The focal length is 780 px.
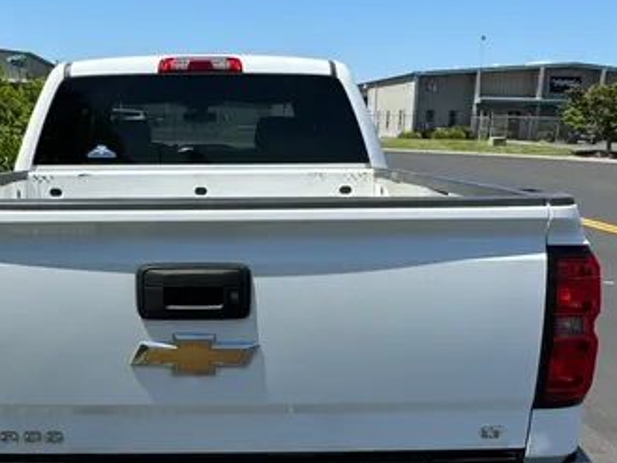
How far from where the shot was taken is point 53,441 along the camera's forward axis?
7.24 ft

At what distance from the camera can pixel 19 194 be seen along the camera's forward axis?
163 inches

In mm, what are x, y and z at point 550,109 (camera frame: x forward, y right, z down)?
(75481, 21654, -10965)

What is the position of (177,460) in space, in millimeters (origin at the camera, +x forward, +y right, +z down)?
(2282, -391, 683)

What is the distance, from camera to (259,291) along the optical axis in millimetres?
2204

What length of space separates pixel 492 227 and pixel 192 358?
92cm

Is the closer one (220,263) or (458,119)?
(220,263)

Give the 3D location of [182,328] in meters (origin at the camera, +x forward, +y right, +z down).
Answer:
(2.19, -0.36, 0.28)

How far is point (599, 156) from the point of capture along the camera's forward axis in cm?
4678

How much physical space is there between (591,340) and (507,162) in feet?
130

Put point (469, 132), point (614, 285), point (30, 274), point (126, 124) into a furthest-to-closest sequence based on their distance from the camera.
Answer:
point (469, 132), point (614, 285), point (126, 124), point (30, 274)

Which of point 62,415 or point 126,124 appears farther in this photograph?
point 126,124

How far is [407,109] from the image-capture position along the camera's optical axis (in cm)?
7962

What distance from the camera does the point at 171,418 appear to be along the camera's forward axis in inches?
87.8

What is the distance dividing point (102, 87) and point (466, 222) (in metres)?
2.82

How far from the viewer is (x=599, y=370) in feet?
21.2

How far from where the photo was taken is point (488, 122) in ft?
232

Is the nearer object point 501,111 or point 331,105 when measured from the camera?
point 331,105

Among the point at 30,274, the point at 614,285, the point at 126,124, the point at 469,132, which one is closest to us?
the point at 30,274

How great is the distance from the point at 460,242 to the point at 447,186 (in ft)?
4.28

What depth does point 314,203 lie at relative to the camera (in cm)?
223

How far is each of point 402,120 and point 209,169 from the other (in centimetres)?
7794

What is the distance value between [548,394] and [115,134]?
9.81 ft
